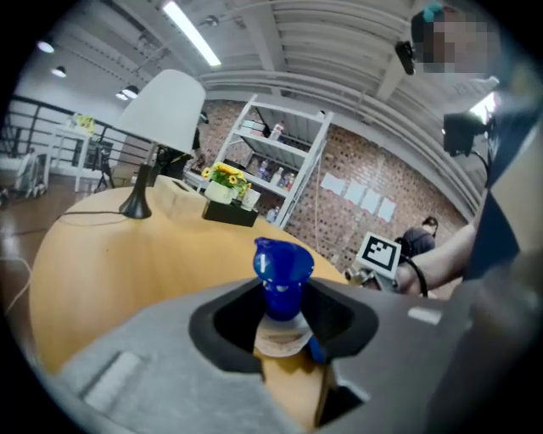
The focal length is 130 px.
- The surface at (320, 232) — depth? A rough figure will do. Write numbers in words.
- one hundred sixty-six centimetres
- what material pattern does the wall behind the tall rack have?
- brick
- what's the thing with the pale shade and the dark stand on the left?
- a table lamp
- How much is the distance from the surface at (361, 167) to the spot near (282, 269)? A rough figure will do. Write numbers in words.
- one hundred ninety-five centimetres
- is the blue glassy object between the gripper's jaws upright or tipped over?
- upright
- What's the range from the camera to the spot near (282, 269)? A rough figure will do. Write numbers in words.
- nine centimetres
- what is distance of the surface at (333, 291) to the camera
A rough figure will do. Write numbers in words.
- eight centimetres
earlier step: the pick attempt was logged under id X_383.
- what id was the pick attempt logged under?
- the pick attempt was logged under id X_383.
